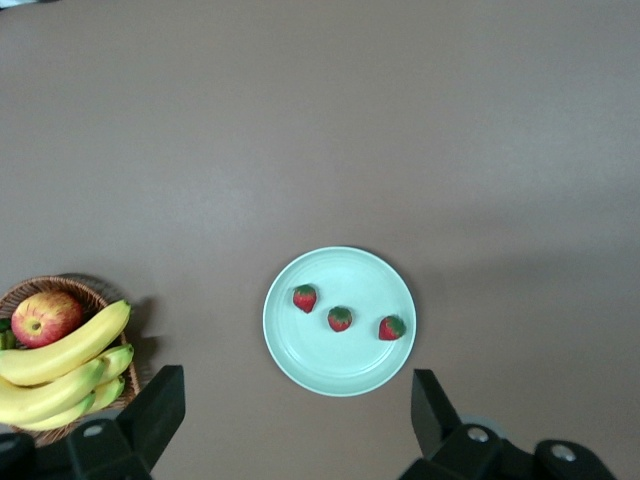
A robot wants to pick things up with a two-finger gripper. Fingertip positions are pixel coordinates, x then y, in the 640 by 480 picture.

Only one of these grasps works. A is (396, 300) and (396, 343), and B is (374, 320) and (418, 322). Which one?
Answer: B

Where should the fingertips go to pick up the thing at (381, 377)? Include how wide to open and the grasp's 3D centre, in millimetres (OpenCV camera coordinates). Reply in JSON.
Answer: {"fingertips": [[371, 323], [421, 329]], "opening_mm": 66, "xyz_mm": [97, 110, 515]}

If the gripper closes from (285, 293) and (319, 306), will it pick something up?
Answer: Yes

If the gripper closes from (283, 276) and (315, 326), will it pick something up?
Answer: No

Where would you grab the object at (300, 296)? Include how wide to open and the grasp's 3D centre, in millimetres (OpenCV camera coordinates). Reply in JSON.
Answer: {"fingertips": [[285, 286], [322, 306]], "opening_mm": 56, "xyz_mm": [-26, 70, 521]}

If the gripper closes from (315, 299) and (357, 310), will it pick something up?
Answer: No

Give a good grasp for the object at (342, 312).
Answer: [[321, 314], [359, 318]]

